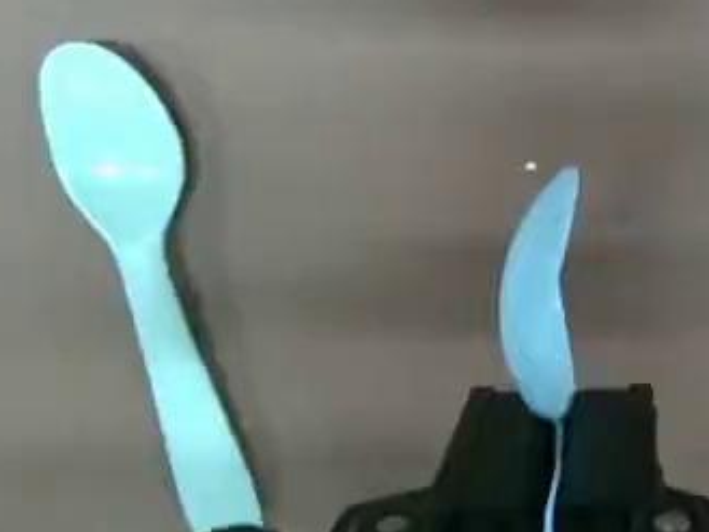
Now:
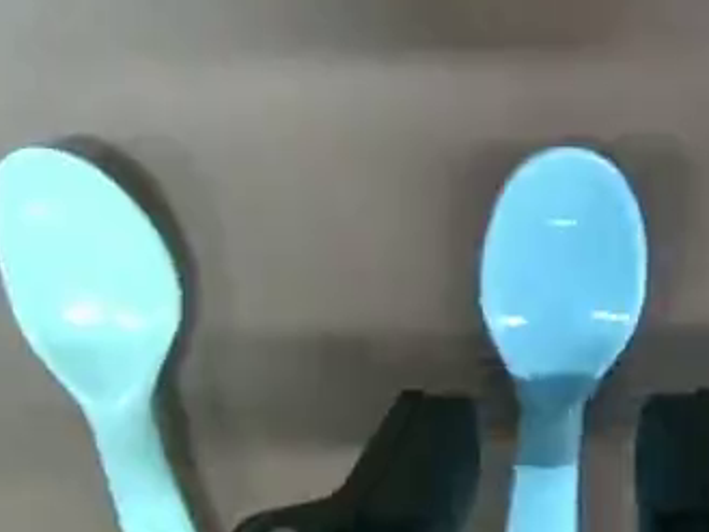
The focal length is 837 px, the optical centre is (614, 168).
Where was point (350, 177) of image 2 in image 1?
[313, 71]
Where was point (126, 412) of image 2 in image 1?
[145, 256]
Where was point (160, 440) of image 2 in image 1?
[167, 278]
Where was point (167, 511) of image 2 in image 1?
[172, 334]
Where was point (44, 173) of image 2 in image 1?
[83, 61]
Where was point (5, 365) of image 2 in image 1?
[50, 215]
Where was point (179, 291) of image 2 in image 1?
[183, 159]
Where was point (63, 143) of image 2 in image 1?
[97, 41]
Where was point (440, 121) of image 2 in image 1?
[382, 28]
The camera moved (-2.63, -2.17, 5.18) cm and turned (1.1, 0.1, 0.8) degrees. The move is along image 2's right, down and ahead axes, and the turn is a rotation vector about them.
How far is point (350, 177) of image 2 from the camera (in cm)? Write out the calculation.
In image 1: (313, 71)
Lens distortion: small
With the camera's turn undone = (313, 71) rotated by (-1.1, -0.1, -0.8) degrees = (311, 91)
Parallax in y = 91 - 177 = -86 px
Pixels from centre = 91 - 168 = -77 px
Depth = (focal length * move down - pixels from centre * move ahead) / parallax = (837 * (-2.17) - (-77) * 5.18) / (-86) = (-1816.29 - (-398.86)) / (-86) = -1417.43 / (-86) = 16.5 cm
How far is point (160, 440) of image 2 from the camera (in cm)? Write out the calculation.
In image 1: (167, 278)
Lens distortion: small
With the camera's turn undone = (167, 278) rotated by (-1.1, -0.1, -0.8) degrees = (166, 301)
Parallax in y = 301 - 440 = -139 px
Pixels from centre = 301 - 168 = 133 px
Depth = (focal length * move down - pixels from centre * move ahead) / parallax = (837 * (-2.17) - 133 * 5.18) / (-139) = (-1816.29 - 688.94) / (-139) = -2505.23 / (-139) = 18.0 cm
